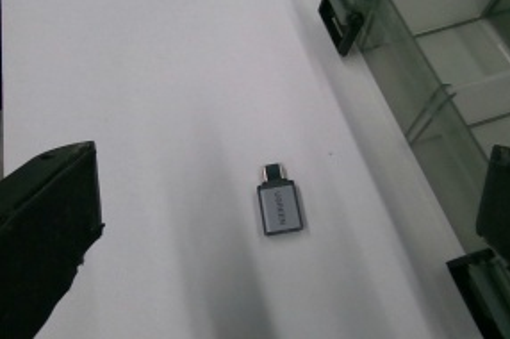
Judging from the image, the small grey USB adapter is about 26 mm long.
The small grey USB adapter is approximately 14 mm in width.
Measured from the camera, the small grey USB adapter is 145 mm away.
